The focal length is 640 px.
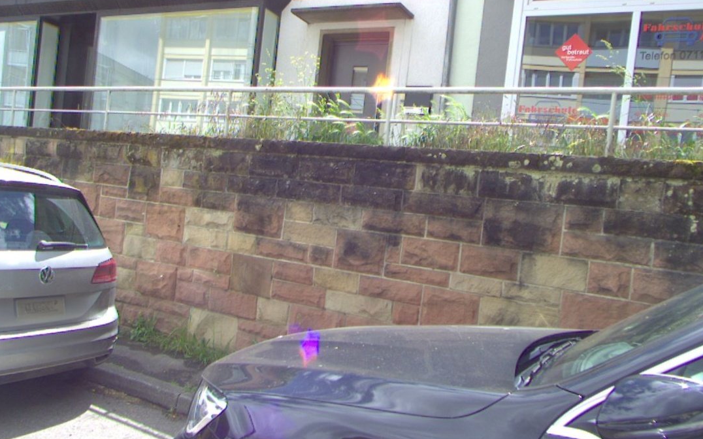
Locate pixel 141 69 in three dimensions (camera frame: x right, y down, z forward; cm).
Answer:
(-354, -242, 1070)

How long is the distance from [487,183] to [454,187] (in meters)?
0.23

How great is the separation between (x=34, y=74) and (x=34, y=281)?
30.1 feet

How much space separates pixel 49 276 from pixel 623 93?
3762 millimetres

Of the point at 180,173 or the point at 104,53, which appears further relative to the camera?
the point at 104,53

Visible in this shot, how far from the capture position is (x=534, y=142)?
4.48 m

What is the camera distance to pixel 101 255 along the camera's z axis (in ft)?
14.6

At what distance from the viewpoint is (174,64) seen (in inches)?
409

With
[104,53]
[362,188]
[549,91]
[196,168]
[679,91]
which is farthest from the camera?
[104,53]

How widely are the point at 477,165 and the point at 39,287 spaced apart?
2.93 meters

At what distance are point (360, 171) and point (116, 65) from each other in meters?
7.91

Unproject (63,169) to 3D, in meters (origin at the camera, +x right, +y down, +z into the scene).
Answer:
(-2.96, -0.49, 6.48)

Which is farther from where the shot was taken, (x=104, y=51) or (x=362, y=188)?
(x=104, y=51)

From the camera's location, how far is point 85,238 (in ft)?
14.2

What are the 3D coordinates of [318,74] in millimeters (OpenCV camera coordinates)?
(-286, -1176, 5441)

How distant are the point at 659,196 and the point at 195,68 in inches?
334

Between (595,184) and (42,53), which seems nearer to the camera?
(595,184)

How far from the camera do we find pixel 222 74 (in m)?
10.2

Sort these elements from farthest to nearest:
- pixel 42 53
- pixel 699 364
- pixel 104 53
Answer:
pixel 42 53 > pixel 104 53 > pixel 699 364

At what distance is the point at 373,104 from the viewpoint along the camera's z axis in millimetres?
9566

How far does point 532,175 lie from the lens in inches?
169

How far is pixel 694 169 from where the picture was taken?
381cm

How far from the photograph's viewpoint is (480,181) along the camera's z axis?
442 centimetres
